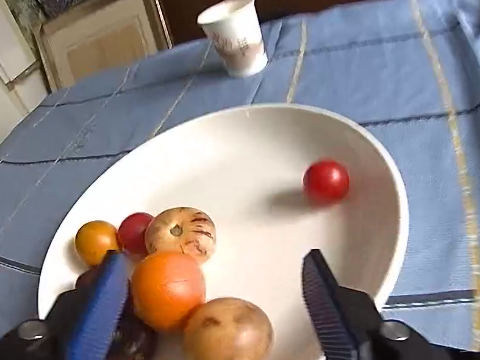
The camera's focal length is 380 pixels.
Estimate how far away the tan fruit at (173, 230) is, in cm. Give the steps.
Real span ≈ 4.5 cm
Opposite edges: (148, 226), (215, 239)
Span in the image = √((215 − 148)² + (239 − 226)²) = 68 px
Distance from the camera = focal length × real span / span in the image = 380 × 4.5 / 68 = 25.1 cm
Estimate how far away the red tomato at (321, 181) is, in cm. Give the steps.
Real span ≈ 3.1 cm
Opposite edges: (303, 181), (349, 181)
Span in the image = 349 − 303 = 46 px
Distance from the camera = focal length × real span / span in the image = 380 × 3.1 / 46 = 25.6 cm
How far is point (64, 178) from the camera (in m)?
0.433
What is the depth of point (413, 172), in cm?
24.1
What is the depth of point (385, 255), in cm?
17.3
